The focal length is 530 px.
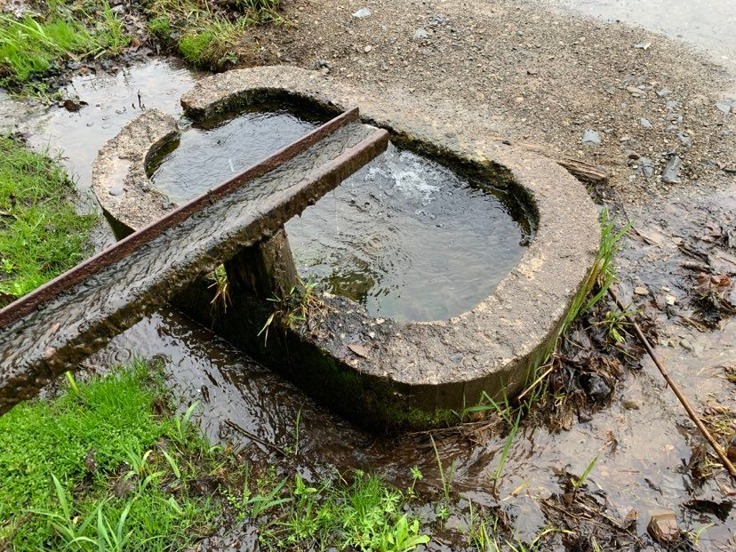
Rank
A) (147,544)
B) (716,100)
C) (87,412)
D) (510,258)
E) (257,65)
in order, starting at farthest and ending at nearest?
1. (257,65)
2. (716,100)
3. (510,258)
4. (87,412)
5. (147,544)

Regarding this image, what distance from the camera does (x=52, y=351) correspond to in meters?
1.78

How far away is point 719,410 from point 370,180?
2523 millimetres

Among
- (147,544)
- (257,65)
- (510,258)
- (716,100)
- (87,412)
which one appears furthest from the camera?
(257,65)

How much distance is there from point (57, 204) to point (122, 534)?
2.83m

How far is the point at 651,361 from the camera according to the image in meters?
3.01

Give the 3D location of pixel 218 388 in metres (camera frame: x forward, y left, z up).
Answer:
(2.98, 0.83, -0.63)

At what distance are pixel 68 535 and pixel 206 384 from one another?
3.15 ft

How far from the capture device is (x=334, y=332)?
262cm

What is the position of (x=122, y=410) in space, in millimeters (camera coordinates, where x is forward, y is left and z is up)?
(2723, 1251, -683)

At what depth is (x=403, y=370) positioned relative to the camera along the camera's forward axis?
8.07 feet

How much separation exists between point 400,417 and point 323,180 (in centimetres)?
120

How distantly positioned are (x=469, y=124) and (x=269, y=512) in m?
3.00

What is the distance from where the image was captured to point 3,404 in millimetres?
1734

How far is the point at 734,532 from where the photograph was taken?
7.71ft

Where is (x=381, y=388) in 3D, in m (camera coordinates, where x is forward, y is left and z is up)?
(2.50, -0.06, -0.52)

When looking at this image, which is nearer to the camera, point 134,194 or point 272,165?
point 272,165

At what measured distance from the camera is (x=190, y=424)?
280cm

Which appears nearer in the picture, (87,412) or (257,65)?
(87,412)

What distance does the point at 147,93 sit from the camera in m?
5.25

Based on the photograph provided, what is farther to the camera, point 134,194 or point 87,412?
point 134,194

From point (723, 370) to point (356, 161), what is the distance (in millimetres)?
2312

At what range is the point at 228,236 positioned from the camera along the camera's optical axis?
2150 millimetres
